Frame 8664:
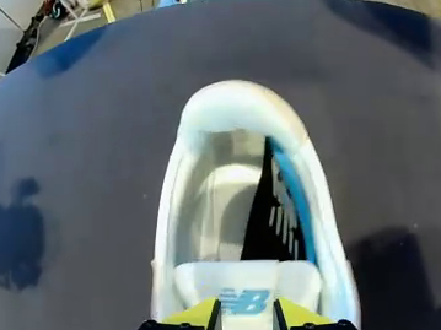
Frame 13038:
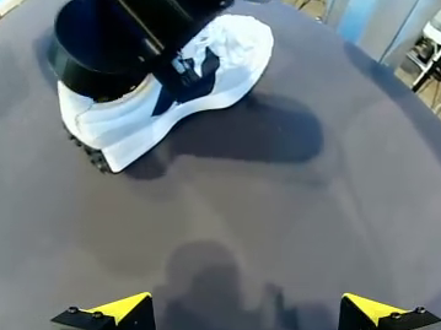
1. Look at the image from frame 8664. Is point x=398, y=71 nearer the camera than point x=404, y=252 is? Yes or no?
no
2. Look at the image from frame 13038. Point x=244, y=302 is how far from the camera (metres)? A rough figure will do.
0.23m
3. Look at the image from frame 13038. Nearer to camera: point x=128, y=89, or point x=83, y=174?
point x=128, y=89
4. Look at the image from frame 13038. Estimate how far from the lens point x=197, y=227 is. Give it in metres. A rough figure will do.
0.26m
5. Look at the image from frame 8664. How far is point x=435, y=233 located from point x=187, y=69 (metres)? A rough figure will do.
0.29m
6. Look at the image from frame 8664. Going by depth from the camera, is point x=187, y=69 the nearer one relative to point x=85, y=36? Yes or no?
yes
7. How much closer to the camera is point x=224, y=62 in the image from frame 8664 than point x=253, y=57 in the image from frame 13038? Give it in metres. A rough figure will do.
0.06m
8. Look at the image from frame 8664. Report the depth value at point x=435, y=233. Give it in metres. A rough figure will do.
0.17m
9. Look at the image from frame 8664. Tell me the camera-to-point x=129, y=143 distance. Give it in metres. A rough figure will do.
0.24m
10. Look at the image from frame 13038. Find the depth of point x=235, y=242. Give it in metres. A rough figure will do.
0.25m
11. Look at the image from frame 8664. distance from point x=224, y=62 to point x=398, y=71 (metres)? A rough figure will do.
0.18m
